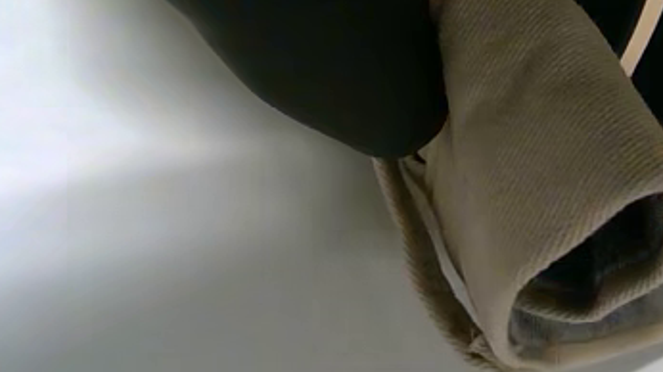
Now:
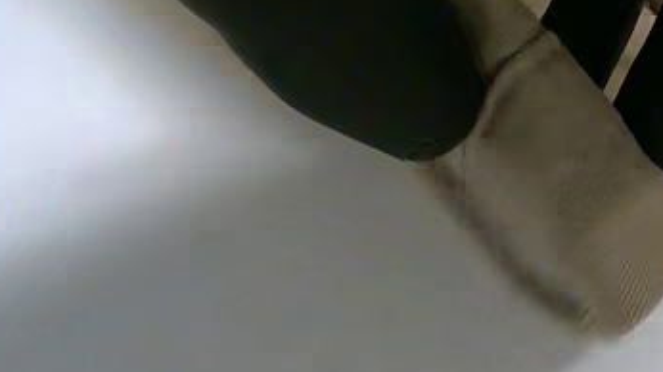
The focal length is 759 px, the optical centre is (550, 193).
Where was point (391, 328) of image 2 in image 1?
out of view
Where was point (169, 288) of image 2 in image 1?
out of view
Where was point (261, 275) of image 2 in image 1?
out of view
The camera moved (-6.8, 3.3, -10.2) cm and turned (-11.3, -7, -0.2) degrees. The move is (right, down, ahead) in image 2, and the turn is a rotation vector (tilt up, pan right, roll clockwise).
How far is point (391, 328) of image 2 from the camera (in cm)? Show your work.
In image 1: out of view, so can't triangulate
Depth by eye ≈ 18.2 cm
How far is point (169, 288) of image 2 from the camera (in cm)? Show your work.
In image 1: out of view, so can't triangulate
Depth by eye ≈ 16.4 cm
